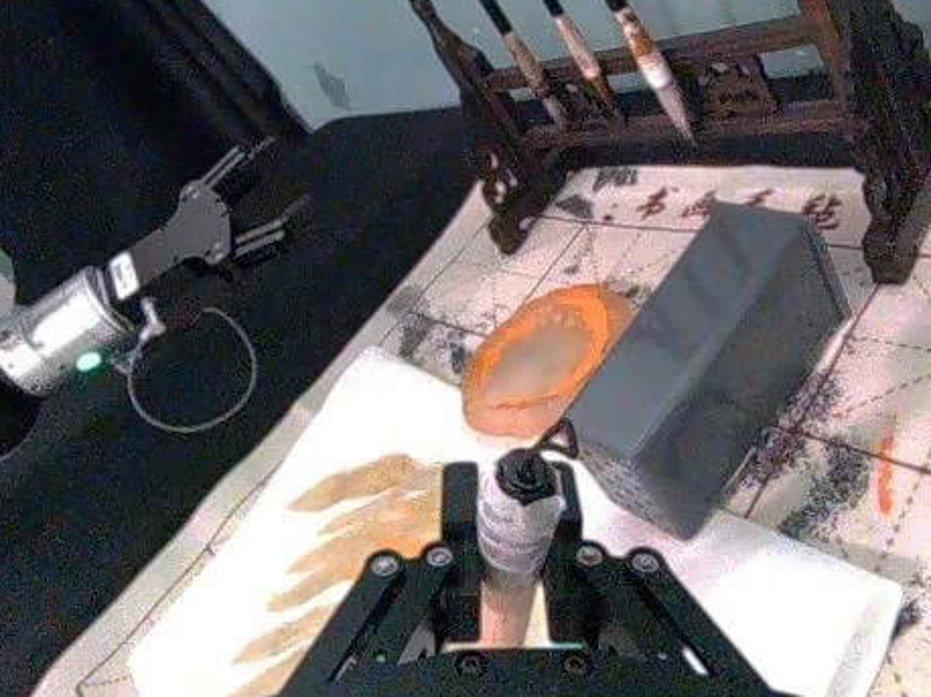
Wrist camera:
| the grey block grip opening | 2.7 in. |
| the grey block measured length | 5.2 in. |
| distance from camera to the brush | 5.2 in. |
| 3D dist the dish at (538, 349) to the grey block at (721, 355) | 5.7 in. |
